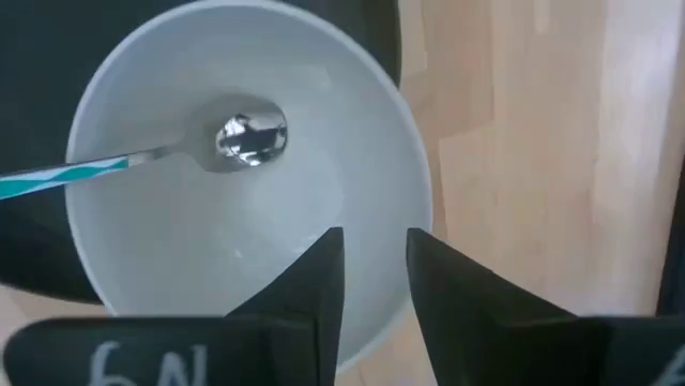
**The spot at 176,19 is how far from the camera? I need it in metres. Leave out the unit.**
0.131

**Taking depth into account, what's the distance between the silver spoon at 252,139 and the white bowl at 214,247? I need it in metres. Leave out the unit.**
0.066

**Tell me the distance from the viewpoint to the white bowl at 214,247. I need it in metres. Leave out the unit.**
0.203

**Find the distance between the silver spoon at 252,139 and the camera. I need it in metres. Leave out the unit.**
0.202

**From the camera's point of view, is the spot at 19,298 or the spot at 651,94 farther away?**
spot at 651,94

